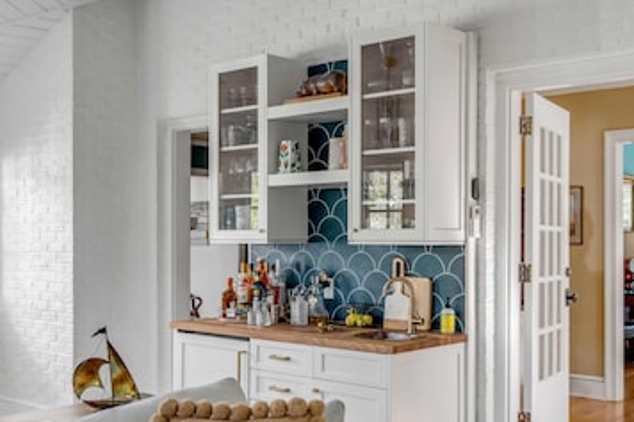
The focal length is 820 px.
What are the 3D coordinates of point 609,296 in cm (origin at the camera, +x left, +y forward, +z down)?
(-230, 635, 67)

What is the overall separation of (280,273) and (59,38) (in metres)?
2.41

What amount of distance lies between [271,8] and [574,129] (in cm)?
299

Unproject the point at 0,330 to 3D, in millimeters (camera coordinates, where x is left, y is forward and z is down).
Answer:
(2461, 6409, 930)

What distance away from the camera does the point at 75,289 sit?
5644 mm

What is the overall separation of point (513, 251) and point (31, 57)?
13.0 feet

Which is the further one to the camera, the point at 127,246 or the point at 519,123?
the point at 127,246

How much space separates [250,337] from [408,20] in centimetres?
187

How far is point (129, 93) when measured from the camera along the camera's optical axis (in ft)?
19.7

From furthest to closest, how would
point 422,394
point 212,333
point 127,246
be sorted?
point 127,246, point 212,333, point 422,394

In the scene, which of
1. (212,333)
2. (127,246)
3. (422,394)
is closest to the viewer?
(422,394)

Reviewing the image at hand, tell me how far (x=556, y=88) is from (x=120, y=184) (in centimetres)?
330

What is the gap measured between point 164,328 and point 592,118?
3.77 metres

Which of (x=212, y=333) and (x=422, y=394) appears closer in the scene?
(x=422, y=394)

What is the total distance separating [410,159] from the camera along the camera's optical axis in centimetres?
387

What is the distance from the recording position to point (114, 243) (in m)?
5.92

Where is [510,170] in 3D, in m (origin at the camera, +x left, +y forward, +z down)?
(-0.96, 4.05, -0.20)

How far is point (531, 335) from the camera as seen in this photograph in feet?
13.7

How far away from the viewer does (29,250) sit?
20.0 ft

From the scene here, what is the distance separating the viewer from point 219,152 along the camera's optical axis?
15.8 feet

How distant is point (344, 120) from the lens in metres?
4.50

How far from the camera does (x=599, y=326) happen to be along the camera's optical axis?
6399 millimetres
